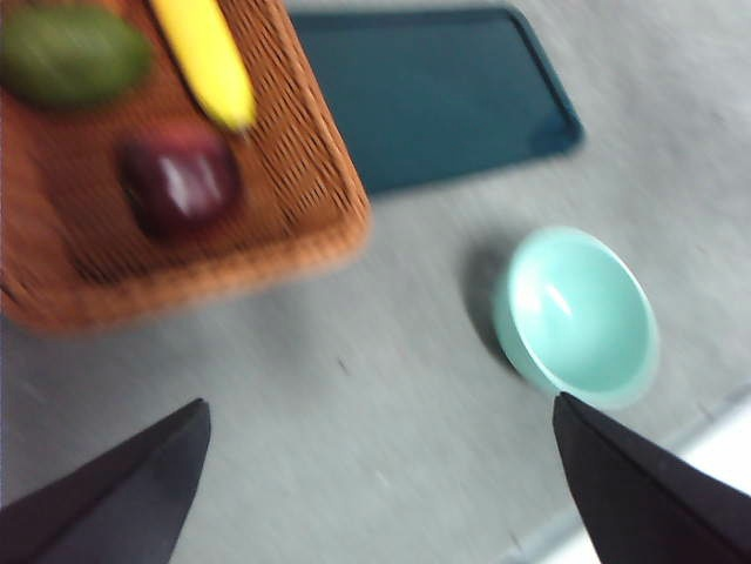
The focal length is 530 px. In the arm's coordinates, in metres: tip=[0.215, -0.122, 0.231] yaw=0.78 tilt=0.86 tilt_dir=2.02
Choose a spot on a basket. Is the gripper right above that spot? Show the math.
Basket: at (82, 269)
Spot straight below the gripper: (258, 486)
Gap right in the picture ~ -0.110 m
Gap up in the picture ~ 0.112 m
Picture right, in the arm's axes = (cos(yaw), sin(yaw)) = (cos(0.78), sin(0.78)) = (0.711, 0.703)
Picture up, in the arm's axes = (-sin(yaw), cos(yaw)) = (-0.703, 0.711)
Move = gap right * picture right + gap up * picture up = -0.110 * (0.711, 0.703) + 0.112 * (-0.703, 0.711) = (-0.157, 0.002) m
Goal = tip + move = (0.215, -0.122) + (-0.157, 0.002) = (0.058, -0.120) m
Length of the move = sqrt((-0.157)**2 + 0.002**2) = 0.157 m
Lined up (within 0.02 m)? 0.157 >= 0.02, so no
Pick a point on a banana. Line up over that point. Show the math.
Banana: at (194, 24)
Spot straight below the gripper: (258, 486)
Gap right in the picture ~ -0.073 m
Gap up in the picture ~ 0.261 m
Picture right, in the arm's axes = (cos(yaw), sin(yaw)) = (cos(0.78), sin(0.78)) = (0.711, 0.703)
Picture up, in the arm's axes = (-sin(yaw), cos(yaw)) = (-0.703, 0.711)
Move = gap right * picture right + gap up * picture up = -0.073 * (0.711, 0.703) + 0.261 * (-0.703, 0.711) = (-0.235, 0.134) m
Goal = tip + move = (0.215, -0.122) + (-0.235, 0.134) = (-0.020, 0.012) m
Length of the move = sqrt((-0.235)**2 + 0.134**2) = 0.271 m
Lined up already (within 0.02 m)? 0.271 >= 0.02, so no
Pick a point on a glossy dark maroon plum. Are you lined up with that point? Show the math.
Glossy dark maroon plum: at (178, 167)
Spot straight below the gripper: (258, 486)
Gap right in the picture ~ -0.066 m
Gap up in the picture ~ 0.152 m
Picture right, in the arm's axes = (cos(yaw), sin(yaw)) = (cos(0.78), sin(0.78)) = (0.711, 0.703)
Picture up, in the arm's axes = (-sin(yaw), cos(yaw)) = (-0.703, 0.711)
Move = gap right * picture right + gap up * picture up = -0.066 * (0.711, 0.703) + 0.152 * (-0.703, 0.711) = (-0.154, 0.062) m
Goal = tip + move = (0.215, -0.122) + (-0.154, 0.062) = (0.061, -0.060) m
Length of the move = sqrt((-0.154)**2 + 0.062**2) = 0.166 m
Lined up (within 0.02 m)? 0.166 >= 0.02, so no
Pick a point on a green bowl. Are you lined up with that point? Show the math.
Green bowl: at (572, 310)
Spot straight below the gripper: (258, 486)
Gap right in the picture ~ 0.233 m
Gap up in the picture ~ 0.134 m
Picture right, in the arm's axes = (cos(yaw), sin(yaw)) = (cos(0.78), sin(0.78)) = (0.711, 0.703)
Picture up, in the arm's axes = (-sin(yaw), cos(yaw)) = (-0.703, 0.711)
Move = gap right * picture right + gap up * picture up = 0.233 * (0.711, 0.703) + 0.134 * (-0.703, 0.711) = (0.071, 0.259) m
Goal = tip + move = (0.215, -0.122) + (0.071, 0.259) = (0.286, 0.137) m
Length of the move = sqrt(0.071**2 + 0.259**2) = 0.269 m
Lined up (within 0.02 m)? 0.269 >= 0.02, so no
